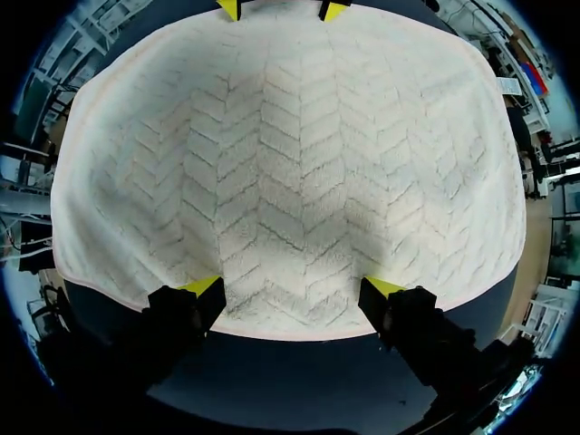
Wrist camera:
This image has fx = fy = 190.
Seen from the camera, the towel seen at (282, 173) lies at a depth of 110 mm.
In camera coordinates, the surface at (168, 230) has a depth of 108 mm.
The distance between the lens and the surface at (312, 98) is 114 mm.
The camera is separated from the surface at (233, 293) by 105 mm.
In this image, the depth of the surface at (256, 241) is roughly 106 mm.
